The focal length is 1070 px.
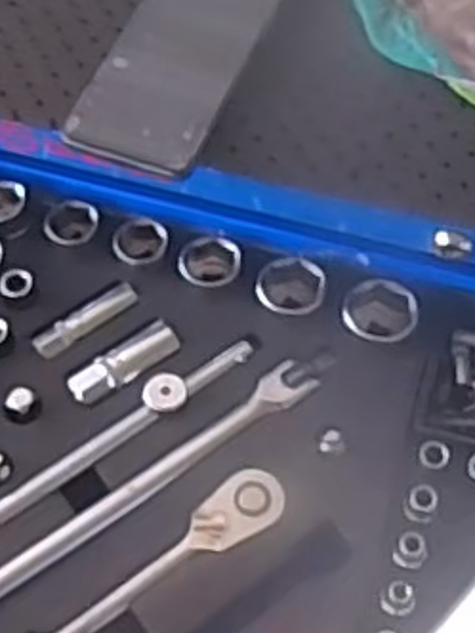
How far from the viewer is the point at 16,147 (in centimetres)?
62.1

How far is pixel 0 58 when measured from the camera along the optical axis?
23.90 inches

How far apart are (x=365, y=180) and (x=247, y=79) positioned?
9.2 centimetres

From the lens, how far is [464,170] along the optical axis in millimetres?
560

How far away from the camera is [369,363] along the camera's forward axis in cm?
59.0

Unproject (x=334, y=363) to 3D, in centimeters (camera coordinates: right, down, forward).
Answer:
(5.4, 2.6, 59.3)

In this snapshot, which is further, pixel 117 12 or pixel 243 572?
pixel 117 12

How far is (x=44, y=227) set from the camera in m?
0.630

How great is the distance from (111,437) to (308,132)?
7.66 inches

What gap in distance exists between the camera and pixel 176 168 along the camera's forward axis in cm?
55.5

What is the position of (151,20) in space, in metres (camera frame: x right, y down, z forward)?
(-0.049, -0.168, 0.609)

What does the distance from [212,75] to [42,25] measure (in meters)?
0.109

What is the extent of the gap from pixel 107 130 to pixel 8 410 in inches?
6.25

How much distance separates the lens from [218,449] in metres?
0.569

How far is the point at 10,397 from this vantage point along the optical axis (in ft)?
1.876

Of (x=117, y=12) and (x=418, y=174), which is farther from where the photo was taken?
(x=117, y=12)

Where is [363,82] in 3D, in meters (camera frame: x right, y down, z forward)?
(0.069, -0.127, 0.586)

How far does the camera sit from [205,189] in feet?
2.085

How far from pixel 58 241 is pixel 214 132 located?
0.394ft

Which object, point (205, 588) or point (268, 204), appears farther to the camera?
point (268, 204)

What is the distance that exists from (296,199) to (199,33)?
0.109 meters
